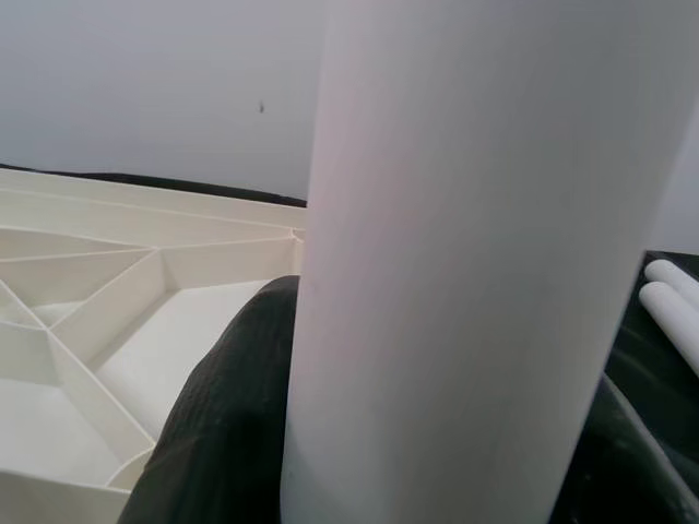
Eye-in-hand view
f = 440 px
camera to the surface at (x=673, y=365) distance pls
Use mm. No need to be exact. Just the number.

290

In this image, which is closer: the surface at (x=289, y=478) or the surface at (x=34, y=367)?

surface at (x=289, y=478)

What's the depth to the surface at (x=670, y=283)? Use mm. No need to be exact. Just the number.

344

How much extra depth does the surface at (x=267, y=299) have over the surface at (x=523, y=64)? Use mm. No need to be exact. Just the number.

21

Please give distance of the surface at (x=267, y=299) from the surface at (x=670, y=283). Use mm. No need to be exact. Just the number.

383

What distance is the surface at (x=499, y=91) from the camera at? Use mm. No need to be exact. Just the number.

50

